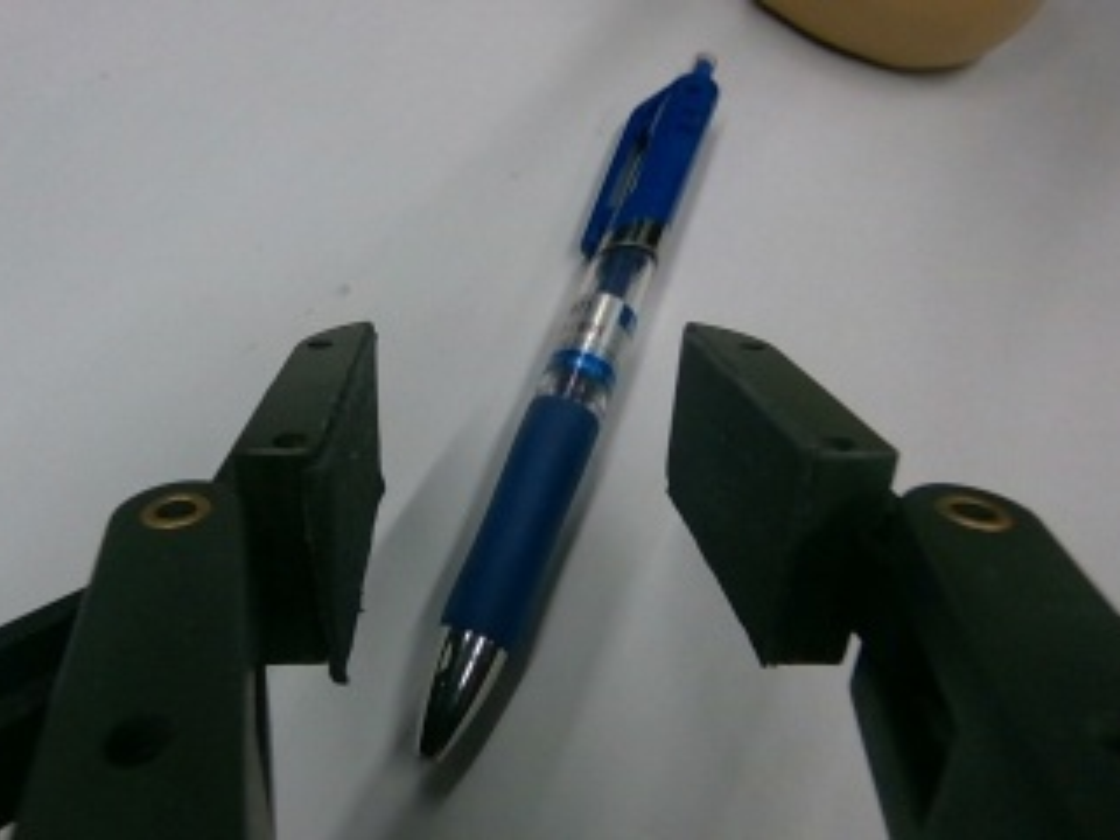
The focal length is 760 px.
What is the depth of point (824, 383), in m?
0.134
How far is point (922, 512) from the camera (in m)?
0.069
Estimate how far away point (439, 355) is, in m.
0.133
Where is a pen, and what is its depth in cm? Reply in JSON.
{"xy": [495, 589], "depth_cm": 10.3}
